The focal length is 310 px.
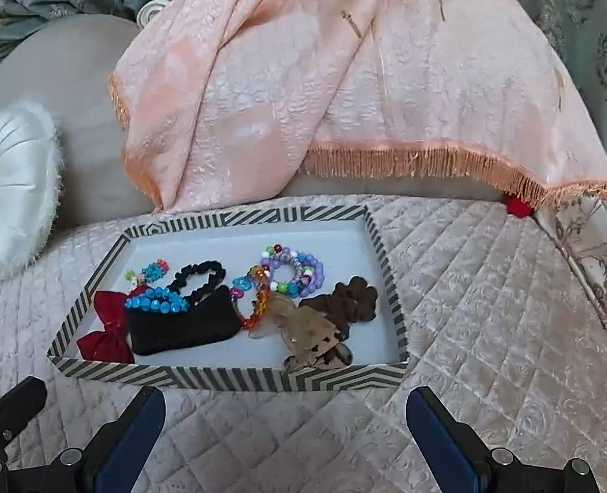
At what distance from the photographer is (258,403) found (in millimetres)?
217

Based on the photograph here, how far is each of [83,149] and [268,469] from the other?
2.065ft

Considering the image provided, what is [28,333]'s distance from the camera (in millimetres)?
294

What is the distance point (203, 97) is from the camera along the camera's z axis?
1.448 feet

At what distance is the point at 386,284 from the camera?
11.22 inches

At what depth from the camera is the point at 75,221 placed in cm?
56.6

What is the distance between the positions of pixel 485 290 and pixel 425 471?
0.21 m

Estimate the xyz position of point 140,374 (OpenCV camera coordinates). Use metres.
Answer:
(-0.132, 0.099, 0.214)

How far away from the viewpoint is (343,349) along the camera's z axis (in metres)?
0.20

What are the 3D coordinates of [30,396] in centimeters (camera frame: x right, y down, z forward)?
(-12.7, 6.2, 9.2)

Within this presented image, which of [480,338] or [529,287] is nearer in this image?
[480,338]

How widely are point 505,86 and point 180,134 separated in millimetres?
525

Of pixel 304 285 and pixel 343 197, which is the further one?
pixel 343 197

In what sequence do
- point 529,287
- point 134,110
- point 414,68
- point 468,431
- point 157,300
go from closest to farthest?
point 468,431 < point 157,300 < point 529,287 < point 414,68 < point 134,110

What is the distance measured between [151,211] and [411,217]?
1.502ft

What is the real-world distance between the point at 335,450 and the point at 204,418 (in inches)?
4.07

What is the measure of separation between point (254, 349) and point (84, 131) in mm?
545

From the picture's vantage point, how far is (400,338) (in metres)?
0.23

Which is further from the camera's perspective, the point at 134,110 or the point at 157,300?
the point at 134,110

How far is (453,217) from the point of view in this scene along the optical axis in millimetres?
426

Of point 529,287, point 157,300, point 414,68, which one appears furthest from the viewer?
point 414,68

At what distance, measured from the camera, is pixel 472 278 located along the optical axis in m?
0.32

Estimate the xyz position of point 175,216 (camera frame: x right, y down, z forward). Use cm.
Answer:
(-21.4, -5.7, 50.1)
